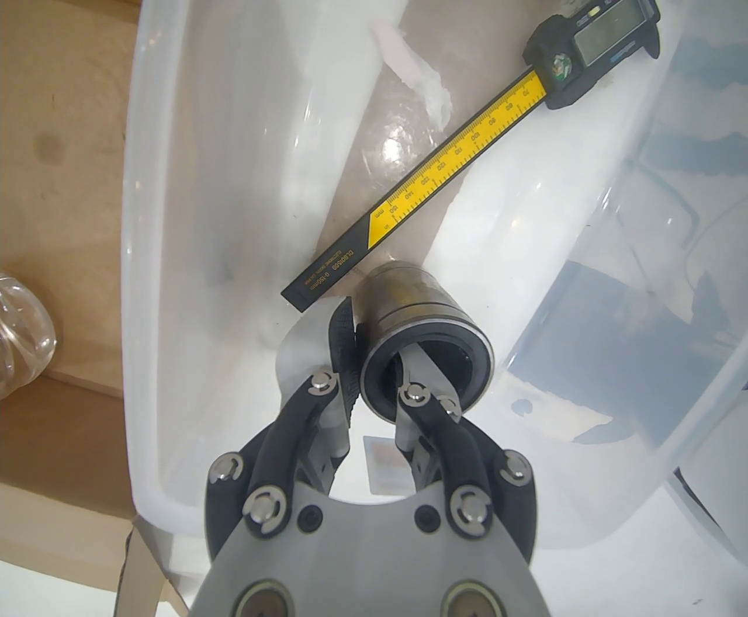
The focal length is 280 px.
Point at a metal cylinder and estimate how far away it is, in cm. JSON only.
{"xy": [422, 315], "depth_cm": 10.8}
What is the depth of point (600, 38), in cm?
10.9
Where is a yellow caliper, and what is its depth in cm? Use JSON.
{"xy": [450, 156], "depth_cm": 12.9}
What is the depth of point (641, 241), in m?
0.160
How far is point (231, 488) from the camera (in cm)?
6.8
